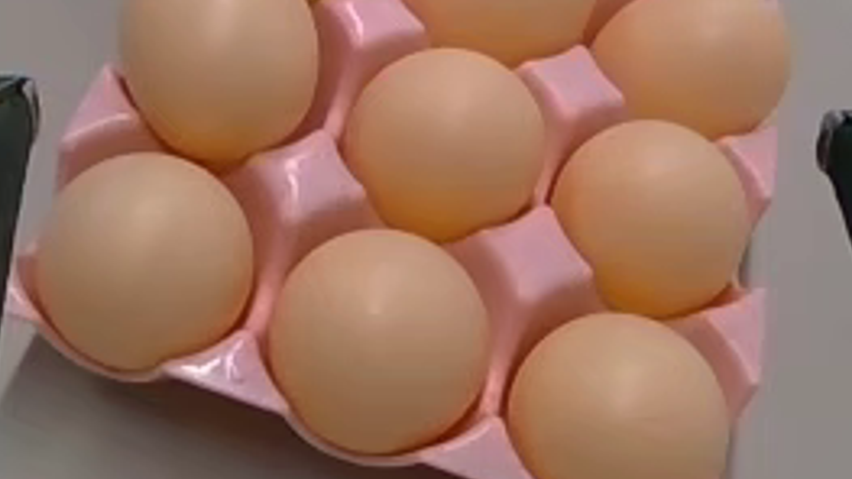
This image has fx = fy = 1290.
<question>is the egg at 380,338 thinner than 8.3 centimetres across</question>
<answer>yes</answer>
